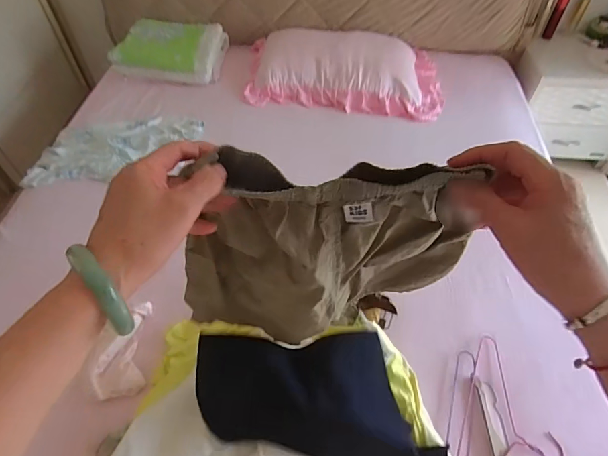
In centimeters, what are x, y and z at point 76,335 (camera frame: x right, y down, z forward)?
(-13.6, 6.4, 24.0)

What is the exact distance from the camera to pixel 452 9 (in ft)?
5.41

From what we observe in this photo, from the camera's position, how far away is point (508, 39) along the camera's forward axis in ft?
5.63

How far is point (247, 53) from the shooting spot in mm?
1813

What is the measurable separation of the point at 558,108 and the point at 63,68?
2.38 meters

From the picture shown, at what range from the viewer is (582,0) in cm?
168.4

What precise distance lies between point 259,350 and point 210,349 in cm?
10.2

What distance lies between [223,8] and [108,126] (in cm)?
75.9

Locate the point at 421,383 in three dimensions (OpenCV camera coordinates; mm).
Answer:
(270, 357, 917)

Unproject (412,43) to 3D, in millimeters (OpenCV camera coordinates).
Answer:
(475, -808, 1752)

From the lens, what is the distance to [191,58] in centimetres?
166.5

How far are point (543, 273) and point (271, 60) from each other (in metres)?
1.57

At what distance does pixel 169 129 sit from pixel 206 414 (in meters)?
1.03

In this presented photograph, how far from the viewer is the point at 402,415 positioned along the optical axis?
2.792ft

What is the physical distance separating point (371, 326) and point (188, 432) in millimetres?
433

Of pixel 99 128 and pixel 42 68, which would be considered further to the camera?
pixel 42 68

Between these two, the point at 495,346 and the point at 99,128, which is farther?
the point at 99,128

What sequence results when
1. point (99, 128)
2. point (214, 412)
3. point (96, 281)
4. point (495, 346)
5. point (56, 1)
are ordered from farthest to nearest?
1. point (56, 1)
2. point (99, 128)
3. point (495, 346)
4. point (214, 412)
5. point (96, 281)

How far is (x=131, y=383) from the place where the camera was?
91.3 cm

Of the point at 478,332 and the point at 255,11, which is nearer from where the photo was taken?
the point at 478,332

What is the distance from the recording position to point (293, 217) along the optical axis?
1.199ft

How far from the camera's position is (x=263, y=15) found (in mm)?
1742

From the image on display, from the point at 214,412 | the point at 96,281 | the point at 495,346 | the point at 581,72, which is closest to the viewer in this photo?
the point at 96,281
